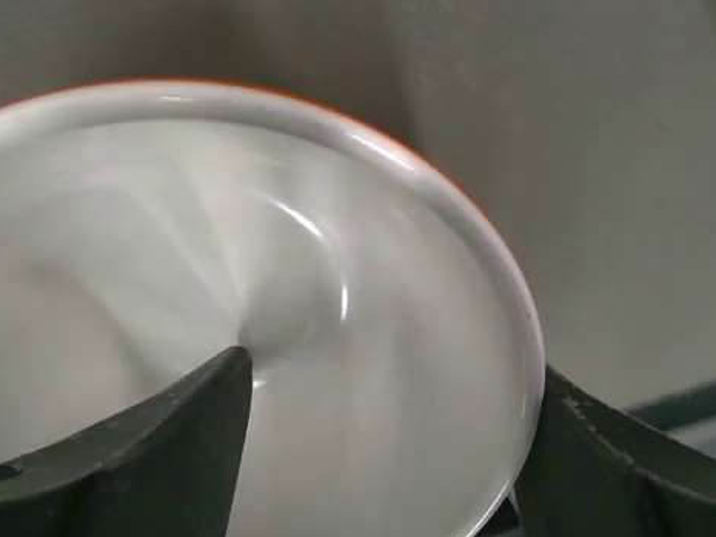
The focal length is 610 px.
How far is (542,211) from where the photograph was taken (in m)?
0.152

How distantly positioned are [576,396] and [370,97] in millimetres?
76

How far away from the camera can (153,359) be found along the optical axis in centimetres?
15.1

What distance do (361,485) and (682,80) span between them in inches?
4.89

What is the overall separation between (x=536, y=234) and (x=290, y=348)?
0.229ft

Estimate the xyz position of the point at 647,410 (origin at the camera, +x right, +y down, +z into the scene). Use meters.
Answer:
(0.094, 0.046, 0.190)

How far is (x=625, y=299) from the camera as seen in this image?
0.168 metres

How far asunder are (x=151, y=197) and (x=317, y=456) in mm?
74

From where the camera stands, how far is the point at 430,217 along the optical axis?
11.1 cm

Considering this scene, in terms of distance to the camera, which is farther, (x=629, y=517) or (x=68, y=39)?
(x=68, y=39)

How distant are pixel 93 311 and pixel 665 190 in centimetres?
14.4

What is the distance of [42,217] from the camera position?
122 millimetres

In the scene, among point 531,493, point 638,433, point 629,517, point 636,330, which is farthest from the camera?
point 636,330

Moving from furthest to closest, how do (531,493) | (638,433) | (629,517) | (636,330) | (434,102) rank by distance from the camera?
(636,330) → (434,102) → (531,493) → (638,433) → (629,517)

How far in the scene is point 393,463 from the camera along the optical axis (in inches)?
5.67

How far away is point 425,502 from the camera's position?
138mm

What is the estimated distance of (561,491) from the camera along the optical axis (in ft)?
0.316

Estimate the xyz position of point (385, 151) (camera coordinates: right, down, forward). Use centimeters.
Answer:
(0.5, -1.9, 9.9)

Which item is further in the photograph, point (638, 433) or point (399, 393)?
point (399, 393)

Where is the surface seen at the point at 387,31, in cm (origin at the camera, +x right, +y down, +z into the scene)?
(0.6, -5.0, 12.8)

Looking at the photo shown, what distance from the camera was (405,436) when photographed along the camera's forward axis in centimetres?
14.3

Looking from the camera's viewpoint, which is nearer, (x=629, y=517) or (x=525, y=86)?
(x=629, y=517)

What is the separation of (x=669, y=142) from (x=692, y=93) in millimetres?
12
